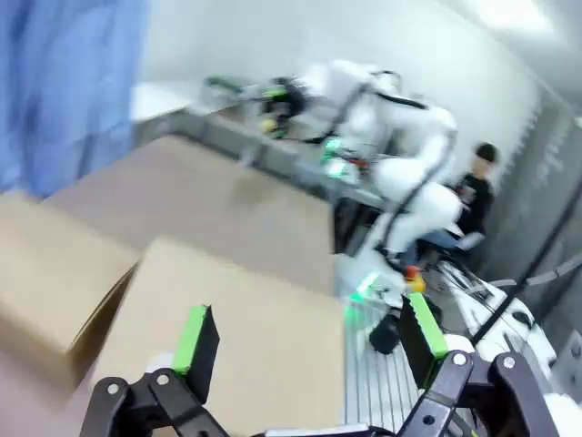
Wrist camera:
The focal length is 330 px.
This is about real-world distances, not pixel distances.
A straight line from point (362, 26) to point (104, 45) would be 286.4 centimeters long.
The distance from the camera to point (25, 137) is 45.8 centimeters.
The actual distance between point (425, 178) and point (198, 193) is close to 56.9 centimeters.
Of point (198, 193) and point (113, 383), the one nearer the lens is point (113, 383).
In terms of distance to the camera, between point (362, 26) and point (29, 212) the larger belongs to point (362, 26).
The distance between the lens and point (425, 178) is 79.2 centimeters.
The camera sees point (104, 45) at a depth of 54.1 centimeters.
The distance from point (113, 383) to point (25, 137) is 61.5 centimeters.
